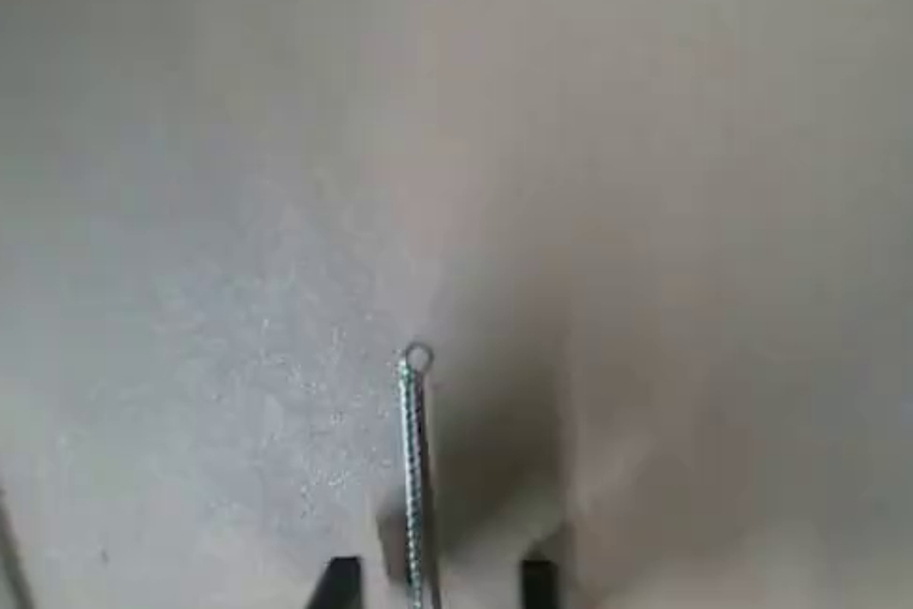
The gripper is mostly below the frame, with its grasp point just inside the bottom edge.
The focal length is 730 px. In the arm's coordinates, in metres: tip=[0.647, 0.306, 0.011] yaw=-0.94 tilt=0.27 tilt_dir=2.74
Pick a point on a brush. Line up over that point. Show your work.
Brush: at (414, 448)
Where the gripper would land: (451, 577)
Error right in the image: about -0.008 m
Error up in the image: about 0.030 m
Image right, in the arm's axes = (cos(yaw), sin(yaw)) = (cos(-0.94), sin(-0.94)) = (0.590, -0.808)
Image up, in the arm's axes = (-sin(yaw), cos(yaw)) = (0.808, 0.590)
Move = error right * image right + error up * image up = -0.008 * (0.590, -0.808) + 0.030 * (0.808, 0.590) = (0.020, 0.024) m
New position = tip + move = (0.647, 0.306) + (0.020, 0.024) = (0.667, 0.330) m
Length of the move = sqrt(0.020^2 + 0.024^2) = 0.031 m
Lined up already (within 0.02 m)? 0.031 >= 0.02, so no
